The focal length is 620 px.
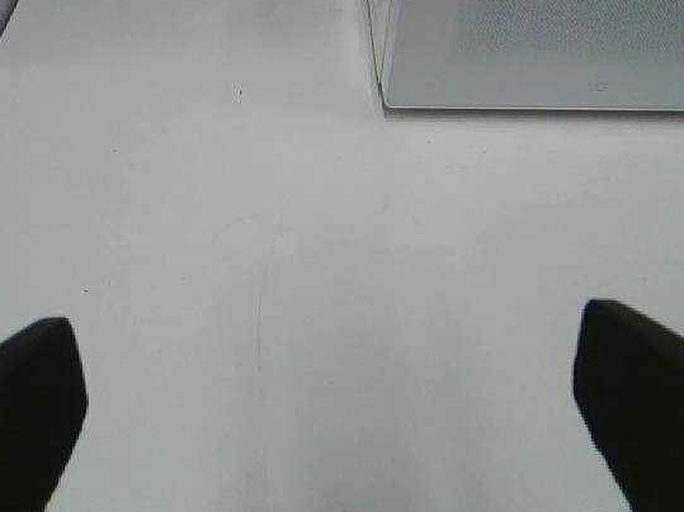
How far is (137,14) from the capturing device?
0.61 meters

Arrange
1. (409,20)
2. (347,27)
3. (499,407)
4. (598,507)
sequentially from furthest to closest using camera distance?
1. (347,27)
2. (409,20)
3. (499,407)
4. (598,507)

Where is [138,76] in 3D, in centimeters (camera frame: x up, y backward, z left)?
(16.0, -55.3, 18.1)

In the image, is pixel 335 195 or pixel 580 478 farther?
pixel 335 195

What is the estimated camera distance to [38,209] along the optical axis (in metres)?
0.45

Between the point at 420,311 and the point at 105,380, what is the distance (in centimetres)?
20.1

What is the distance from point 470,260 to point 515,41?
17.5cm

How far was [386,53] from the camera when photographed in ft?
1.62

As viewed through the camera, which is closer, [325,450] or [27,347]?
[27,347]

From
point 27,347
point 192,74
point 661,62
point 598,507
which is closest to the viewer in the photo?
point 27,347

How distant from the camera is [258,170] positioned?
19.31 inches

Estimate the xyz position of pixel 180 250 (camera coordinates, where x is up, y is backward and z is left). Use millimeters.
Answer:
(4, -438, 113)

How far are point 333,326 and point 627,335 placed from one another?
0.31 meters

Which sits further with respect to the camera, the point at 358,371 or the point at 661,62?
the point at 661,62

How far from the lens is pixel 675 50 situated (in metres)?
0.49

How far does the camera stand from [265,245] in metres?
0.45

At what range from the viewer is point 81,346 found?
0.39 metres

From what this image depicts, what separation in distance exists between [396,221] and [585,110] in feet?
0.71

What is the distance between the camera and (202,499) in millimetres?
338

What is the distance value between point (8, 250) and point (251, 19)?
1.079ft

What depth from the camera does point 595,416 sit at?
0.392ft

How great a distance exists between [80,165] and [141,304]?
145 millimetres

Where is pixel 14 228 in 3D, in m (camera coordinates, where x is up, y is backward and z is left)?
(0.019, -0.442, 0.231)
